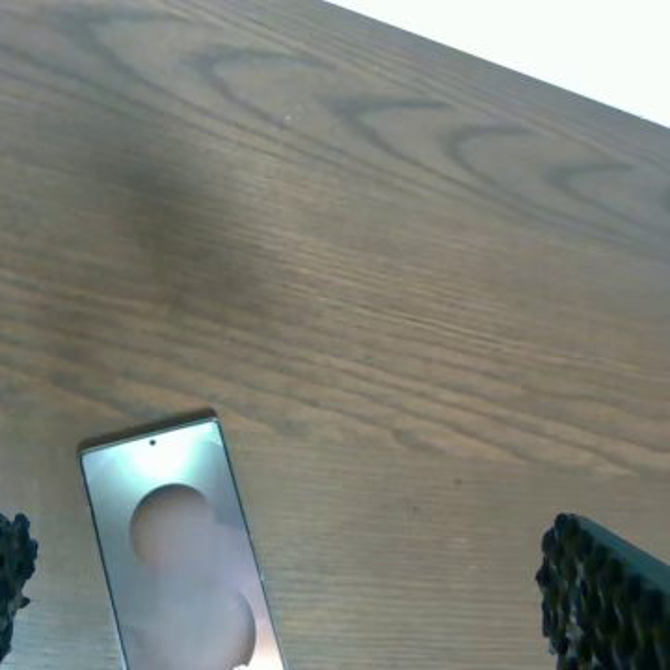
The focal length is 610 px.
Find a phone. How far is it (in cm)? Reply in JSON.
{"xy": [164, 503], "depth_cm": 31.6}
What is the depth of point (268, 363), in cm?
37.0
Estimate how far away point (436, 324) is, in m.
0.425
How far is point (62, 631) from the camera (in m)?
0.290
